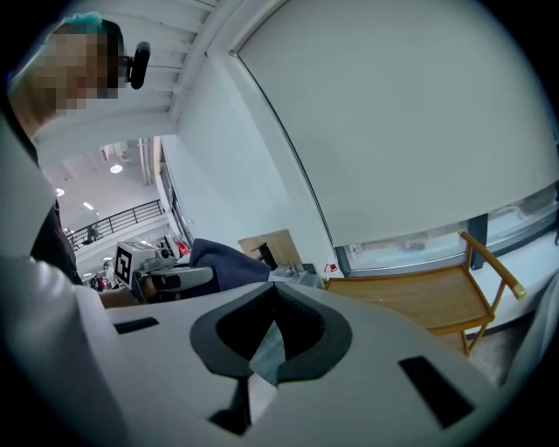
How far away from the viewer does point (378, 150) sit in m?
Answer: 0.505
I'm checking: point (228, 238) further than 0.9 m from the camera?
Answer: Yes
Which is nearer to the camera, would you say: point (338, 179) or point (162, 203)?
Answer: point (338, 179)
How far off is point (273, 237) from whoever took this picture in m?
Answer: 0.800
